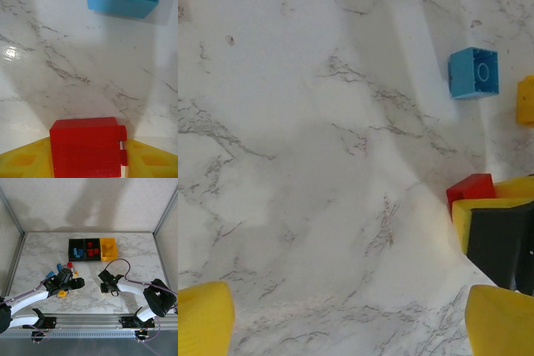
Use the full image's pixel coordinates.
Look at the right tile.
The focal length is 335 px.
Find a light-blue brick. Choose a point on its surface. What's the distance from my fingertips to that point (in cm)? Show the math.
Where the fingertips would meet: at (349, 300), depth ≈ 9.5 cm
Light-blue brick: at (473, 72), depth ≈ 23.8 cm
Forward = object depth − fingertip depth = 23.8 − 9.5 = 14.3 cm
Right of the fingertips ≈ 9.1 cm
Down from the fingertips ≈ -11.9 cm
Total distance = √(forward² + right² + down²) = √(14.3² + 9.1² + (-11.9)²) = 20.7 cm
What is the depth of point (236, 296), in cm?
16.9
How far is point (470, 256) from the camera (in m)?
0.23
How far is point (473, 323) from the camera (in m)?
0.09
